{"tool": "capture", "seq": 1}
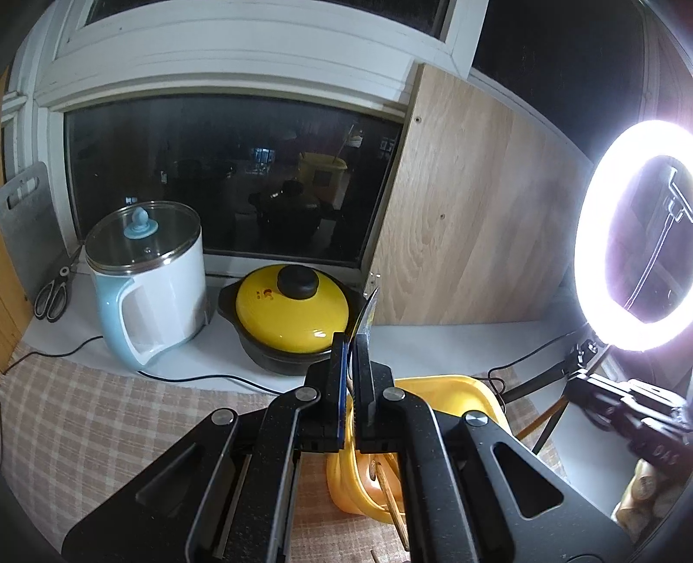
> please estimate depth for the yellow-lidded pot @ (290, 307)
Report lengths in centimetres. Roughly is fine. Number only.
30
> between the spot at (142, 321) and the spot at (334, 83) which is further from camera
spot at (334, 83)
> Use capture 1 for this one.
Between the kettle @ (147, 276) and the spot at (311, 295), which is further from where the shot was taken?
spot at (311, 295)
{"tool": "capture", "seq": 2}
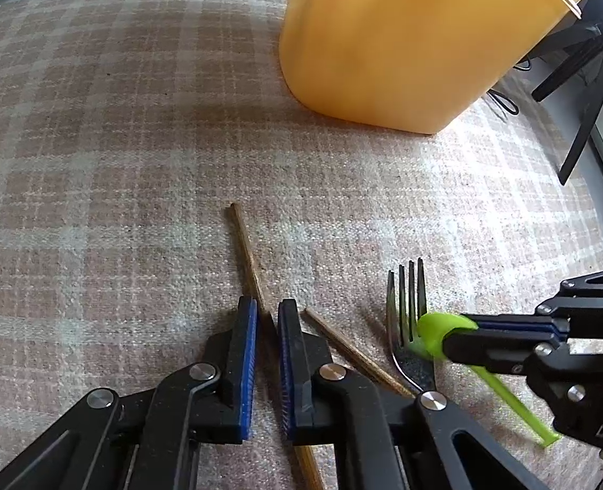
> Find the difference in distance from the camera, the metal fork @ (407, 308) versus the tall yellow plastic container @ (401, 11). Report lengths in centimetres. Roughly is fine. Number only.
5
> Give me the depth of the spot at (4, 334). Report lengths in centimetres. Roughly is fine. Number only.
9
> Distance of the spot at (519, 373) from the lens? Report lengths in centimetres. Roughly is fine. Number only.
11
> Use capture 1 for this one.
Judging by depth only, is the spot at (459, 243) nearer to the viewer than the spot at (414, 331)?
Yes.
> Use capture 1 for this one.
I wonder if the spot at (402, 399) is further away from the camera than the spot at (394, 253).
No.
